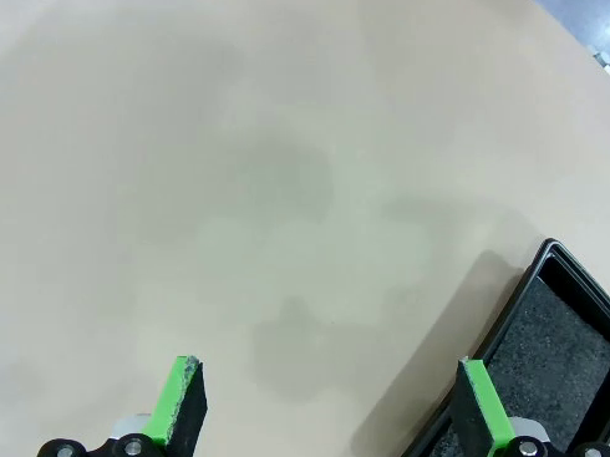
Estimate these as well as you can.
estimated depth of pixel (278,167)	264 millimetres
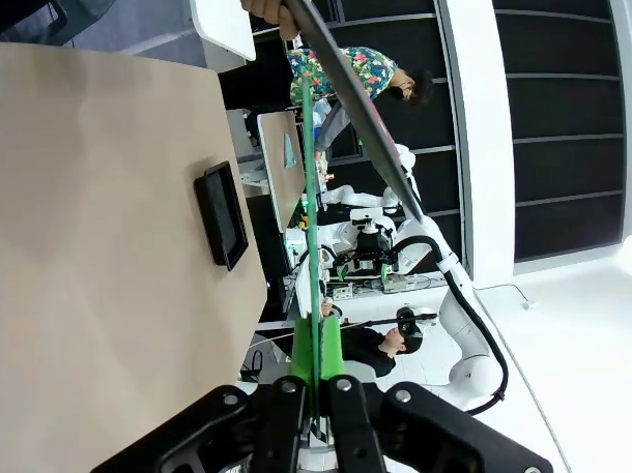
estimated depth of pixel (436,426)	91 millimetres
